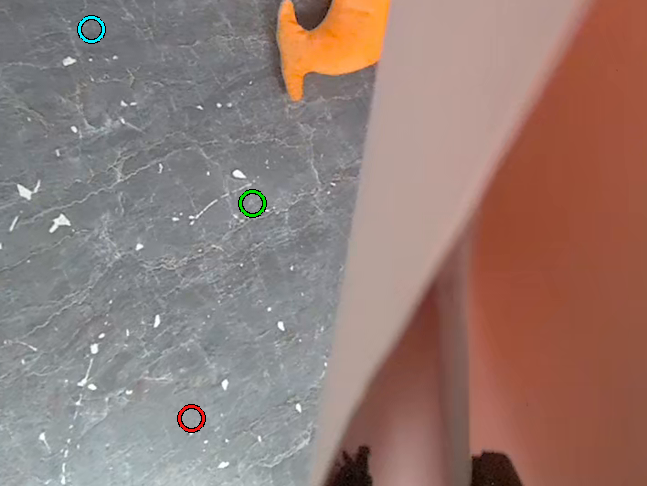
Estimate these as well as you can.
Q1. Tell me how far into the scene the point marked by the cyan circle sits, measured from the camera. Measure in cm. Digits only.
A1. 39.4

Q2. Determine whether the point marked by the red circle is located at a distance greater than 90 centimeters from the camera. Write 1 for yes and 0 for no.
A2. 0

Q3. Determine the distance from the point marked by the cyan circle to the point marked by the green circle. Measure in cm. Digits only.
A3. 14.5

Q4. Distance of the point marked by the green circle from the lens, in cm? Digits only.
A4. 44.8

